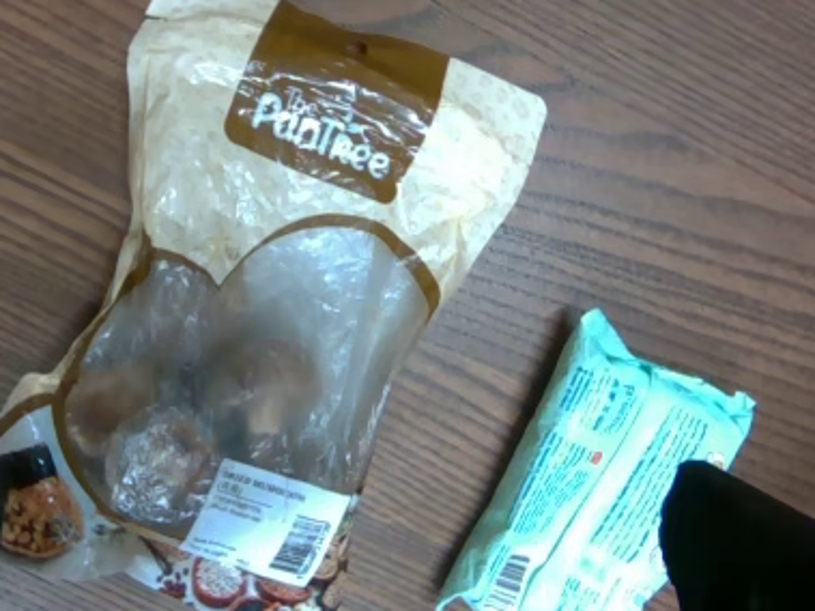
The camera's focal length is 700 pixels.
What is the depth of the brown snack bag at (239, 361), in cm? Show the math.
True size ≈ 20.7 cm
Edges: (159, 587), (355, 36)
Size in pixels = √((355 − 159)² + (587 − 36)²) = 585 px
Depth = focal length × true size / size in pixels = 700 × 20.7 / 585 = 24.8 cm
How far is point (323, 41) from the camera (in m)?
0.26
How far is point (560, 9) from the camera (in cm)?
27.9
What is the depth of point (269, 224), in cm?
24.7
